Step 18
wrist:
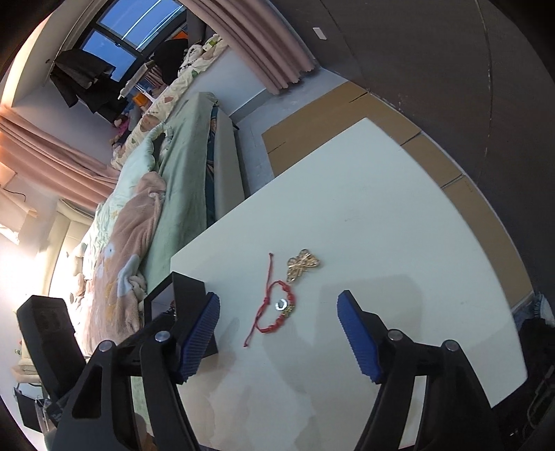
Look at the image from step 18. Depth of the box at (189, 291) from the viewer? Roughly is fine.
Roughly 28 cm

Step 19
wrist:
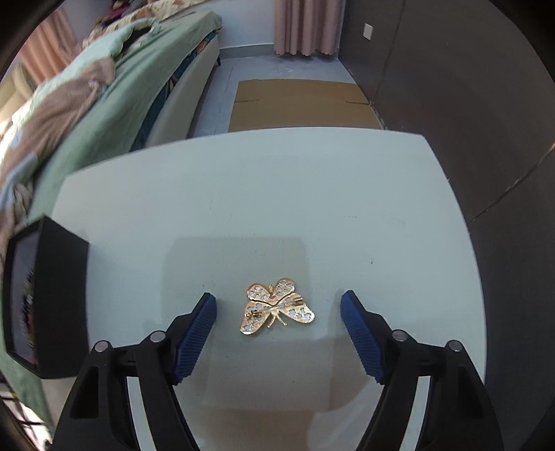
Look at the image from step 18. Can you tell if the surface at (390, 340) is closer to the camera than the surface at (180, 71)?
Yes

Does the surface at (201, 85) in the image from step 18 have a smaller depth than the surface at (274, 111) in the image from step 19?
No

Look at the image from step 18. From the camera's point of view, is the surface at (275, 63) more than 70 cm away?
Yes

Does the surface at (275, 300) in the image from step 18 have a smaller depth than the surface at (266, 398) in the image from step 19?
No

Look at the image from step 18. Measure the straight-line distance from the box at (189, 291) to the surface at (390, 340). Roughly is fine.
Roughly 27 cm

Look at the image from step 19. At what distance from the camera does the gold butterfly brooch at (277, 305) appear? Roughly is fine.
Roughly 12 cm

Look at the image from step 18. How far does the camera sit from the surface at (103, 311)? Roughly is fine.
Roughly 41 cm

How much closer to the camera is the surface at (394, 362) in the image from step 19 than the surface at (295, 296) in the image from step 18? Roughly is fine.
16 cm

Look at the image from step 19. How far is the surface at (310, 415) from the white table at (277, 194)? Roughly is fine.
Roughly 15 cm

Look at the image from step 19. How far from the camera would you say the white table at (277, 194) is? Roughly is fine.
Roughly 15 cm

